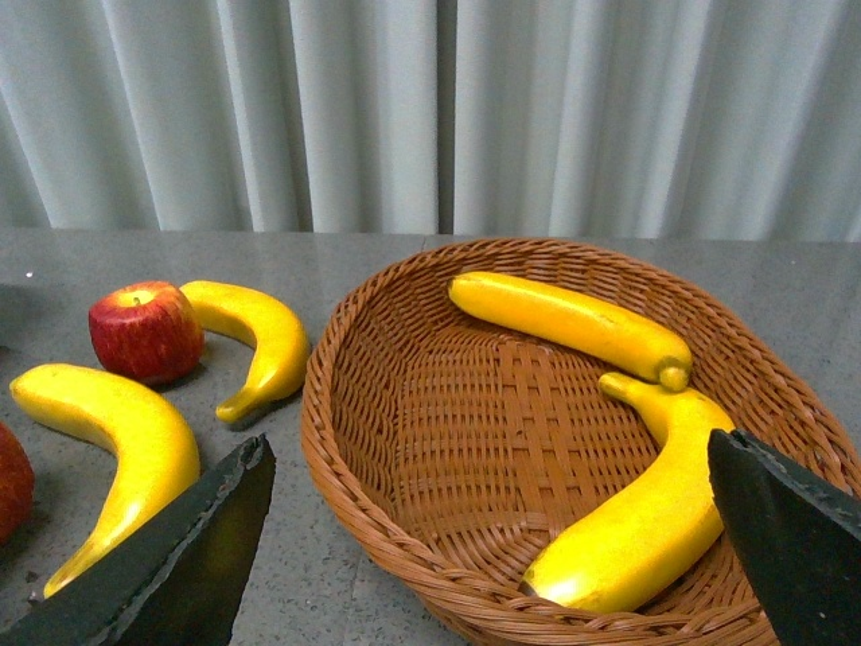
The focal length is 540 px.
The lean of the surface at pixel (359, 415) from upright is 31°.
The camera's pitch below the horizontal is 29°.
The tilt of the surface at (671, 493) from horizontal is 0°.
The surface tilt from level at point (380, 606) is 0°.
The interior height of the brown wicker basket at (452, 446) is 6 cm.
